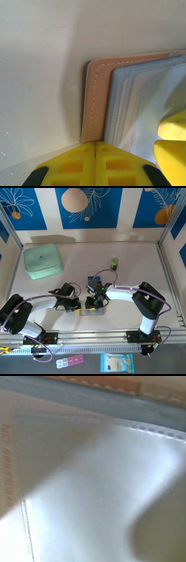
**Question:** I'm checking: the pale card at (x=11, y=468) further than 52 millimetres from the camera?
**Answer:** yes

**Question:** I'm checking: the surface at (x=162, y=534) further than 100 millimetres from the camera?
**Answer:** no

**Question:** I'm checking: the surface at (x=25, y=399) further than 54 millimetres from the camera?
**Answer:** yes

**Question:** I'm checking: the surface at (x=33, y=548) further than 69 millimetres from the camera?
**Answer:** yes

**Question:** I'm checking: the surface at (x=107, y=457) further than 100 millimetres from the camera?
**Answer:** no

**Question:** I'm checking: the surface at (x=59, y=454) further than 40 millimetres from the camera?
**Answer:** yes

